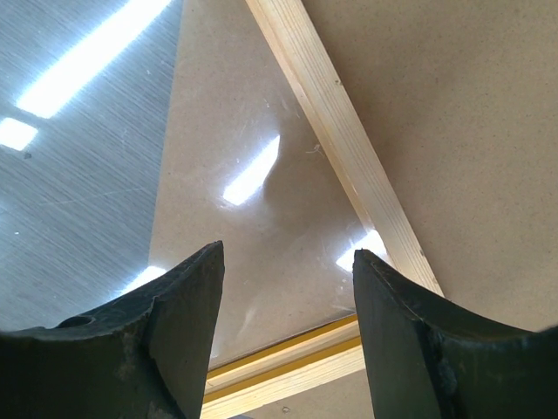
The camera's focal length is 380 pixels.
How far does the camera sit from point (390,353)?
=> 0.089 m.
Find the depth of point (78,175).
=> 0.210 m.
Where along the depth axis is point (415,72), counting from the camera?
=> 0.170 m.
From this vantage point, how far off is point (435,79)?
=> 0.169 m.
